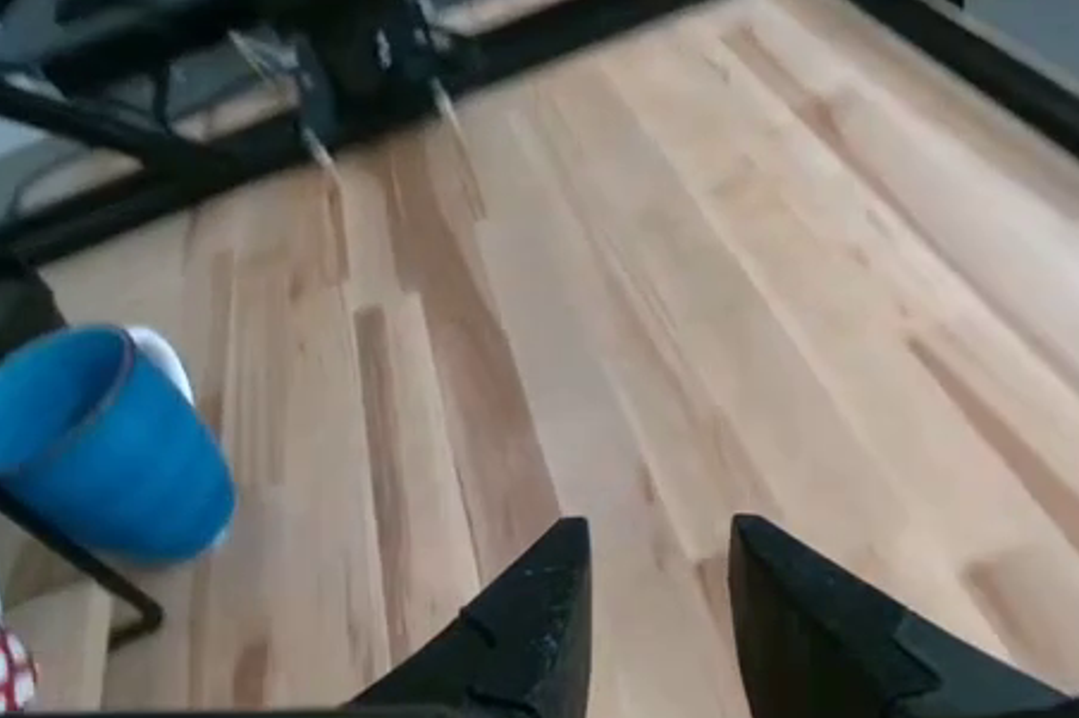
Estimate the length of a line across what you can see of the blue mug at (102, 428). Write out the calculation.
Actual span ≈ 12.6 cm
Opposite edges: (7, 356), (227, 523)
Apparent span = sqrt((227 - 7)^2 + (523 - 356)^2) = 276 px
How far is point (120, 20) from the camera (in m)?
0.815
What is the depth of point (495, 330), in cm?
44.6
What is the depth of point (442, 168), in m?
0.578
